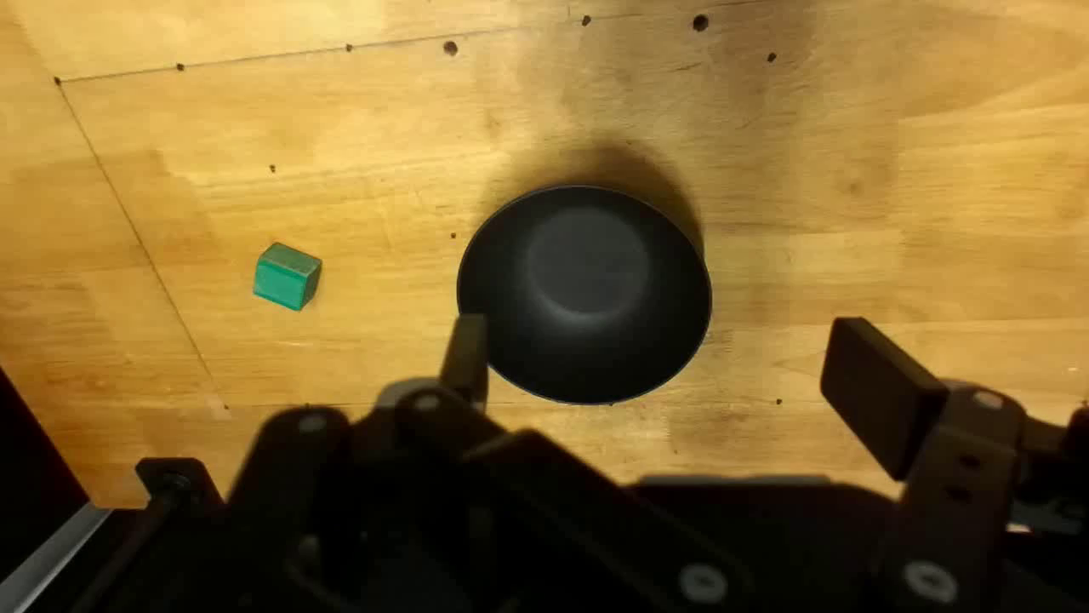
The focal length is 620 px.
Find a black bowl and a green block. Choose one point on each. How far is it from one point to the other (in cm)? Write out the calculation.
Black bowl: at (586, 363), depth ≈ 50.5 cm
Green block: at (287, 277), depth ≈ 50.6 cm
Offset across the image ≈ 25.3 cm
Depth offset = 50.6 - 50.5 = 0.1 cm
Total distance = sqrt(offset across the image^2 + depth offset^2) = sqrt(25.3^2 + 0.1^2) = 25.3 cm
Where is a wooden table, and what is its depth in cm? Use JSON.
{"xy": [373, 205], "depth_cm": 49.7}
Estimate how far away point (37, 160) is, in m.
0.53
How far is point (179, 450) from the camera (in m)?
0.67
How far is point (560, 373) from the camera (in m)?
0.50
